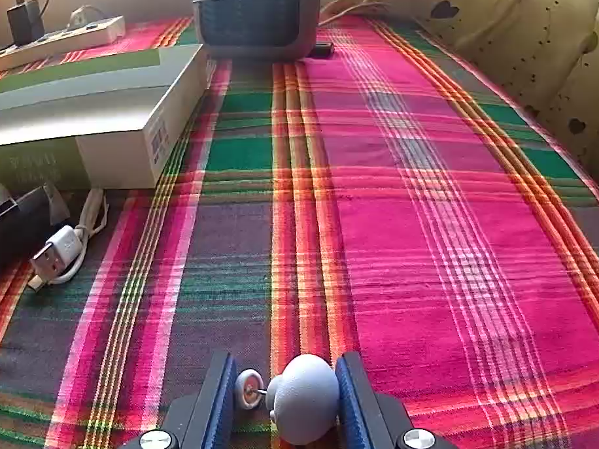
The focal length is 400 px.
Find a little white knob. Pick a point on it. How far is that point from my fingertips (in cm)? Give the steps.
Where the fingertips would meet: pixel (284, 374), depth ≈ 12.9 cm
Little white knob: pixel (305, 403), depth ≈ 10.0 cm
Ahead = object depth − fingertip depth = 10.0 − 12.9 = -2.9 cm
Right of the fingertips ≈ 0.5 cm
Down from the fingertips ≈ 0.0 cm
Total distance = √(ahead² + right² + down²) = √((-2.9)² + 0.5² + 0.0²) = 2.9 cm
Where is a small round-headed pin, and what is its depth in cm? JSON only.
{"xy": [247, 388], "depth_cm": 11.9}
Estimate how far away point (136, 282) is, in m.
0.16
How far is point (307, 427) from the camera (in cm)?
10.2
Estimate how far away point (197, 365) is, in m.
0.13
